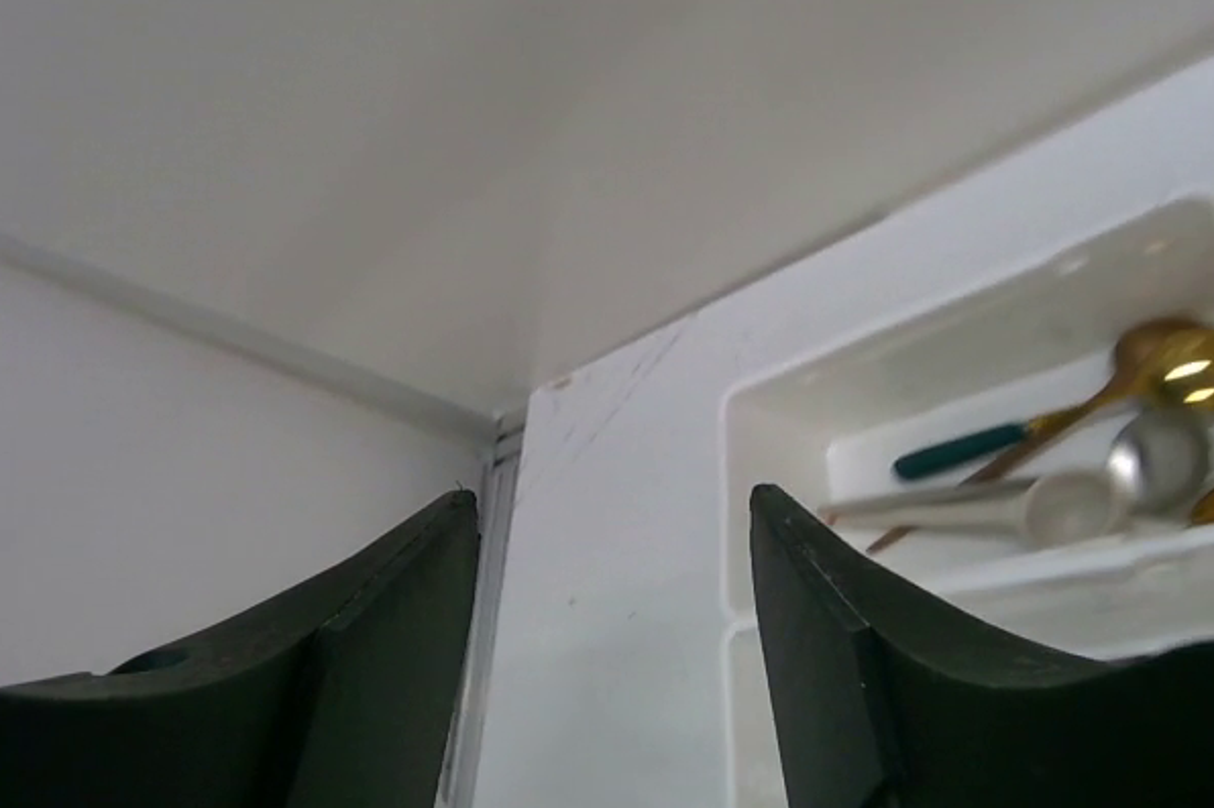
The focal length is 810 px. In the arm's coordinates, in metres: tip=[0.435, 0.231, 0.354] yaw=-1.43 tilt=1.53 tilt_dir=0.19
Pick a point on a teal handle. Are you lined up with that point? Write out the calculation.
Teal handle: at (960, 450)
Going straight down, the gripper lands at: (1208, 759)
Error right in the image ≈ -0.053 m
Error up in the image ≈ 0.164 m
Image right, in the arm's axes = (cos(yaw), sin(yaw)) = (cos(-1.43), sin(-1.43)) = (0.140, -0.990)
Image up, in the arm's axes = (-sin(yaw), cos(yaw)) = (0.990, 0.140)
Move = error right × image right + error up × image up = -0.053 × (0.140, -0.990) + 0.164 × (0.990, 0.140) = (0.155, 0.075) m
New position = tip + move = (0.435, 0.231) + (0.155, 0.075) = (0.590, 0.306) m
Length of the move = √(0.155² + 0.075²) = 0.172 m
Lined up (within 0.02 m)? 0.172 ≥ 0.02, so no
